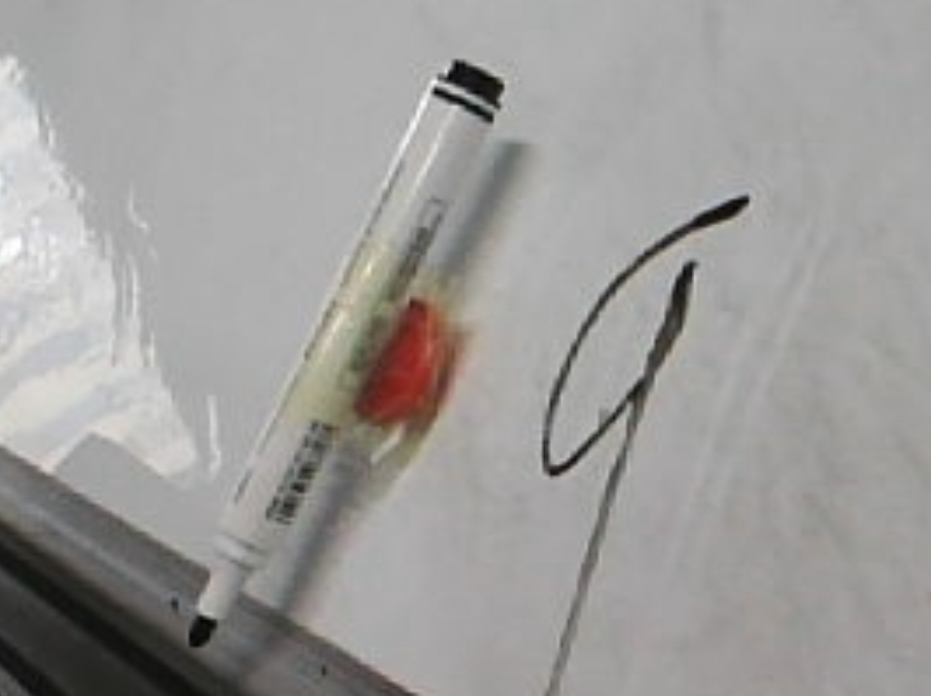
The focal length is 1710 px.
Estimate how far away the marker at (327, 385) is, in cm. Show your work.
True size ≈ 13.5 cm
Opposite edges: (204, 642), (479, 72)
Size in the image = √((479 − 204)² + (642 − 72)²) = 633 px
Distance = focal length × true size ÷ size in the image = 1710 × 13.5 ÷ 633 = 36.5 cm
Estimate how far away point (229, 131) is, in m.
0.477
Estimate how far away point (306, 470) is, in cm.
36.5
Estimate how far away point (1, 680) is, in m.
0.600
